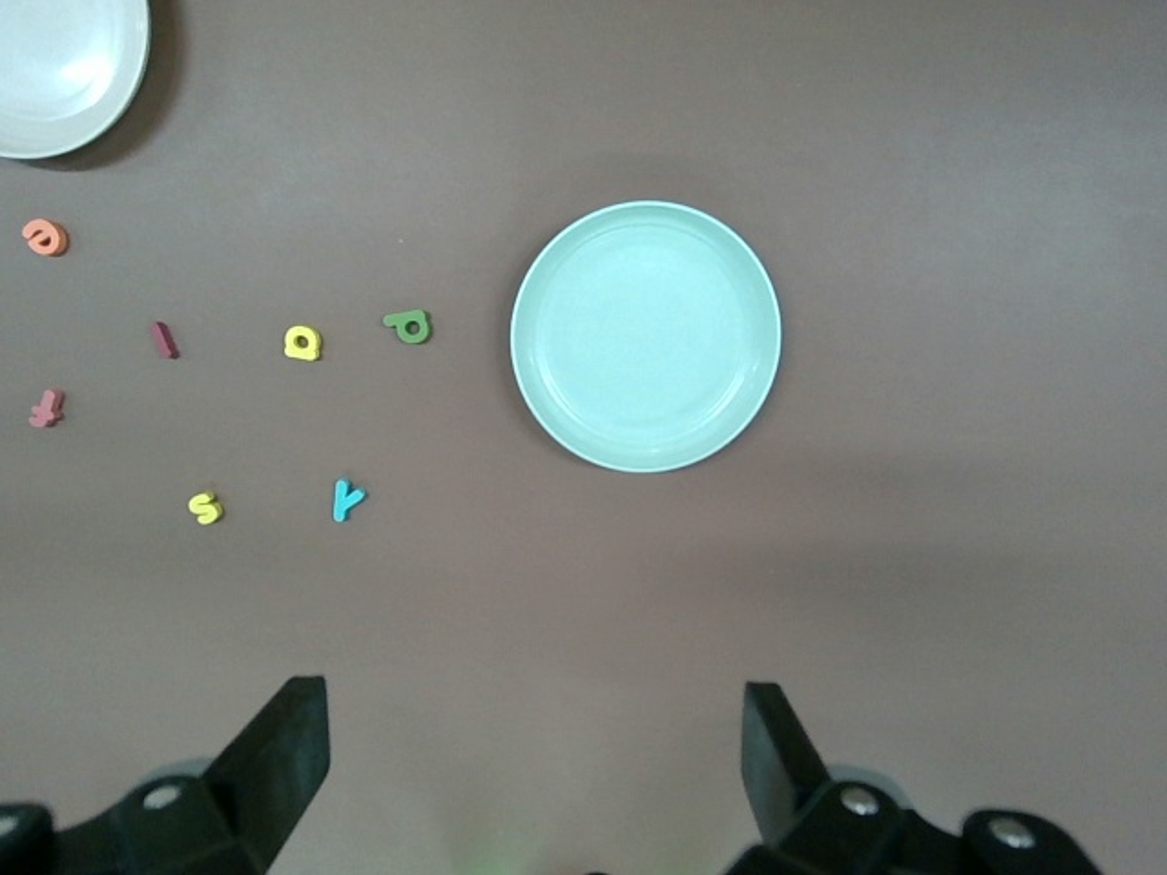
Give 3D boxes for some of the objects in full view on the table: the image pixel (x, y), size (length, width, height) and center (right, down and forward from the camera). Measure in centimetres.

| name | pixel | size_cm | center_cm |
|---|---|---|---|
| turquoise plate | [646, 336] | [19.5, 19.4, 2.0] | [4.6, -7.4, 53.4] |

